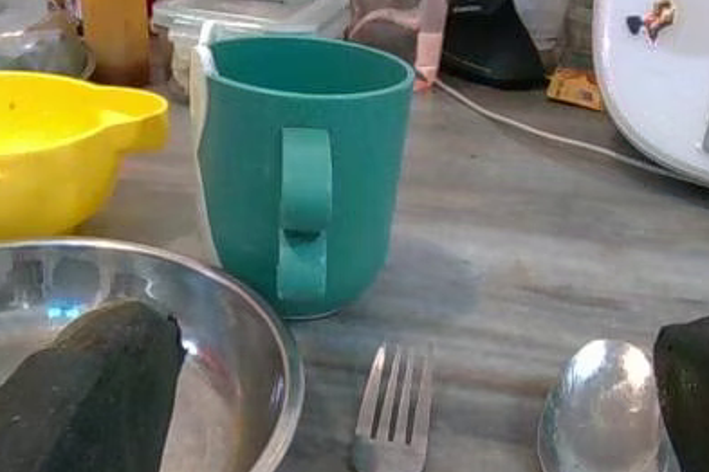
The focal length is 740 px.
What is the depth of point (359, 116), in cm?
23.8
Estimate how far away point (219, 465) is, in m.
0.206
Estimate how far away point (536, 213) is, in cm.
39.8
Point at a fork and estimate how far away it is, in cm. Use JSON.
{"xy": [388, 451], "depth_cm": 23.0}
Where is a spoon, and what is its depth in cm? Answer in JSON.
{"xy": [601, 451], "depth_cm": 22.3}
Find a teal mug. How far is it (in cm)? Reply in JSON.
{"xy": [296, 118], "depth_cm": 23.3}
